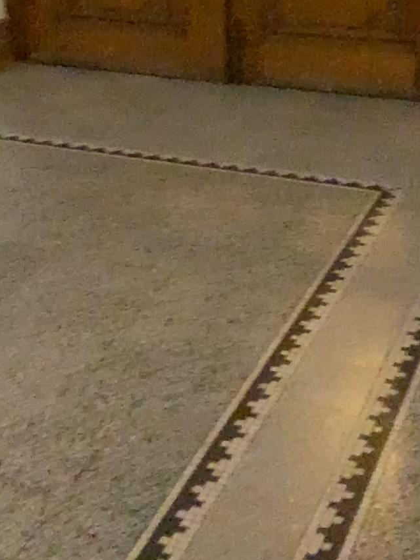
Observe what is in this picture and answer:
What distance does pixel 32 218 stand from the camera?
347cm

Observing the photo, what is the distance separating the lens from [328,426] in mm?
2423

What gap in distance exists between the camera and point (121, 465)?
7.57ft

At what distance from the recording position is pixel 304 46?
4.59 meters

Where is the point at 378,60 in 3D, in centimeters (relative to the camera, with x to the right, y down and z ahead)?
(74, -96, 450)

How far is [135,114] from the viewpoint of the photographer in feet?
14.5

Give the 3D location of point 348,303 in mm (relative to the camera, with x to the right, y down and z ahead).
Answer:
(388, 62, 2935)

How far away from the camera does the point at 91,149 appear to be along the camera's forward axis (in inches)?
160

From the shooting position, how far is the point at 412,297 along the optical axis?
2951mm

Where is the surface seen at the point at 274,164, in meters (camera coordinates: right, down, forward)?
(0.24, -0.43, 3.87)

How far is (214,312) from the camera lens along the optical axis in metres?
2.89

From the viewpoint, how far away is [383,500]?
2.20 m
